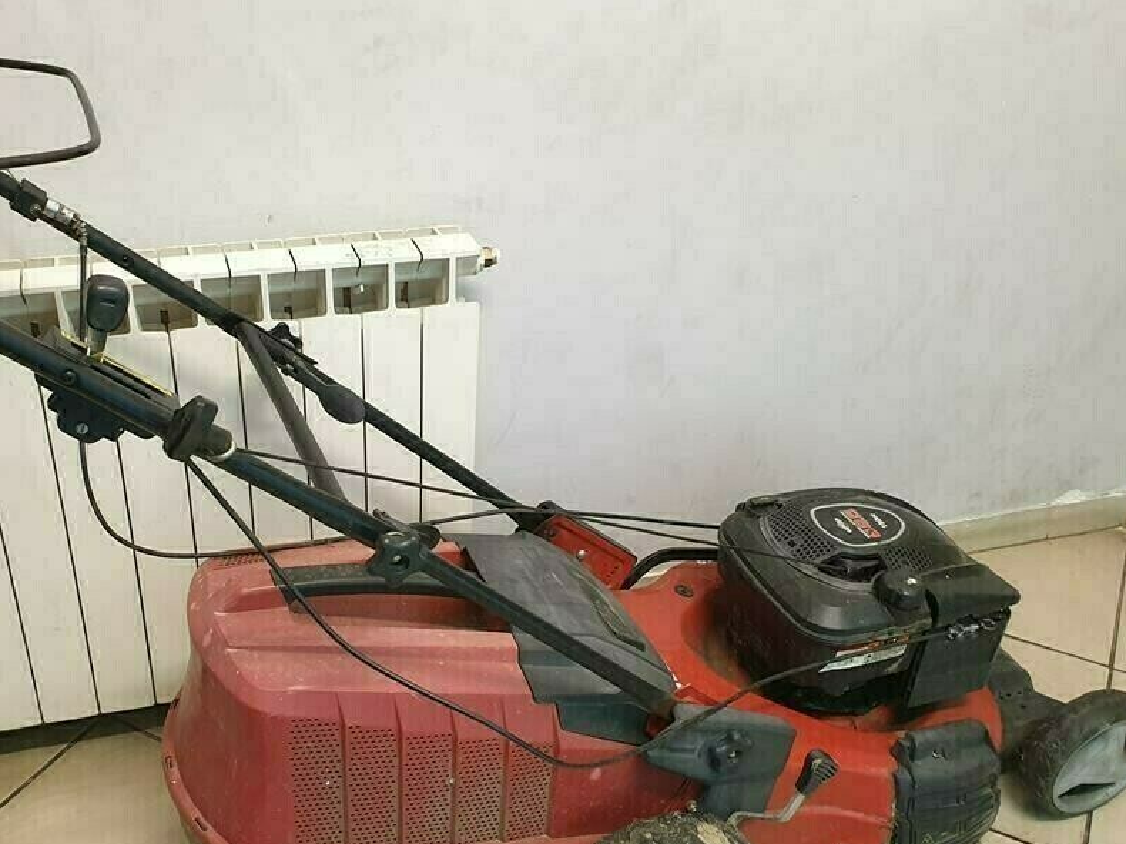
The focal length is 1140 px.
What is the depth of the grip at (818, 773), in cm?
132.1
